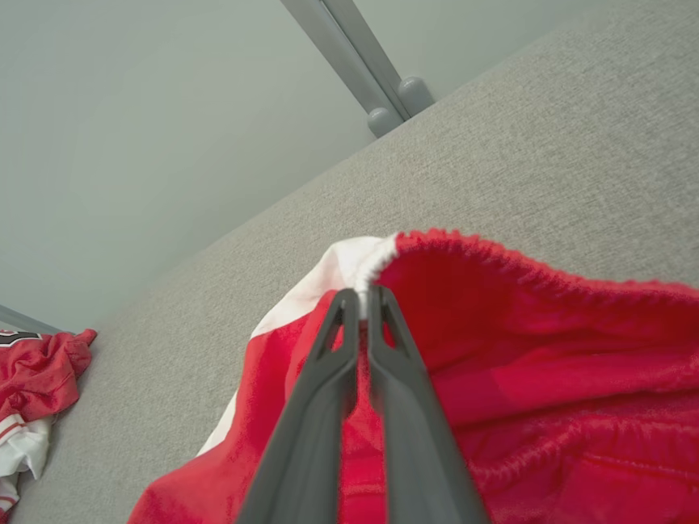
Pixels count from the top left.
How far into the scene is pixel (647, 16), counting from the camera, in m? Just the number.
0.20
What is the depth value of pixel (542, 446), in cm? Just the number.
11
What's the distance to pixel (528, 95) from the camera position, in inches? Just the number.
9
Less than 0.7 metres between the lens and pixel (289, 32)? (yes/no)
Yes.
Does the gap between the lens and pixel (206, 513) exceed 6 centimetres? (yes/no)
Yes.
